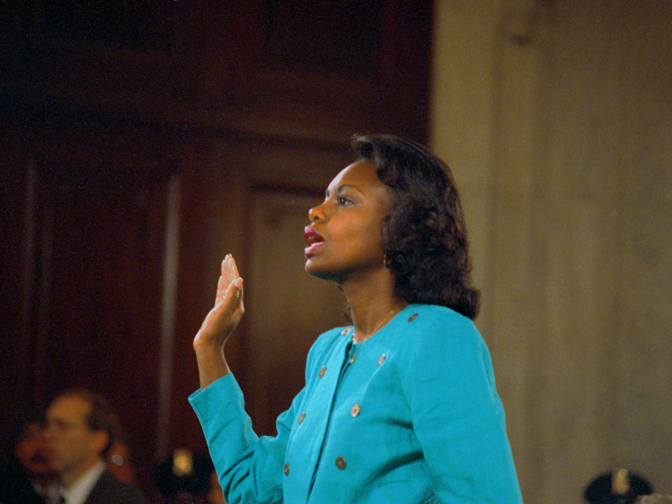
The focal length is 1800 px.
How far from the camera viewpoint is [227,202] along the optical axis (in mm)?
8413

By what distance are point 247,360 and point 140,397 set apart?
2.00ft

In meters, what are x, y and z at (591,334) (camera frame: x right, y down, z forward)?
(1.28, 0.41, 9.06)

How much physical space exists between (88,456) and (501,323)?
2.77 meters

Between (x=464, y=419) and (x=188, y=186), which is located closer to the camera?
(x=464, y=419)

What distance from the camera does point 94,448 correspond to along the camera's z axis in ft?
22.1

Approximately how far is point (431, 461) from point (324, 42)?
6103mm

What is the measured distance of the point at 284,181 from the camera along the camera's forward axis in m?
8.60

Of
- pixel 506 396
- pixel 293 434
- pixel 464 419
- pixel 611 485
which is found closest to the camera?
pixel 464 419

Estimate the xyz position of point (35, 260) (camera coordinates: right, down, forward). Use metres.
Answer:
(-1.30, 0.04, 7.78)

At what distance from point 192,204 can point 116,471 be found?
1.50 m

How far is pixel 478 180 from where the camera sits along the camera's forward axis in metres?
8.85

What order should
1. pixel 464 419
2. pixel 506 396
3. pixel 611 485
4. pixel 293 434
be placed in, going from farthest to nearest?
pixel 506 396 > pixel 611 485 > pixel 293 434 > pixel 464 419

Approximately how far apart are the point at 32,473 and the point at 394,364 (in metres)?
4.16

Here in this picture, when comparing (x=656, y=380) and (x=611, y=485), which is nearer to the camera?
(x=611, y=485)

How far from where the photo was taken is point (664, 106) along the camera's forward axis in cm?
925

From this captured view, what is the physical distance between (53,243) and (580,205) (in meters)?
2.78

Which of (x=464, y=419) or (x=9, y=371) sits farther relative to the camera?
(x=9, y=371)

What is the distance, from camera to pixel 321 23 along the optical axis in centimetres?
879

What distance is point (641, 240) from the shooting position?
921cm

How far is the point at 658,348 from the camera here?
9089 millimetres

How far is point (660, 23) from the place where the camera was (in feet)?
30.4

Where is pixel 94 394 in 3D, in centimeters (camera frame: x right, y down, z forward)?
(-98, 58, 731)
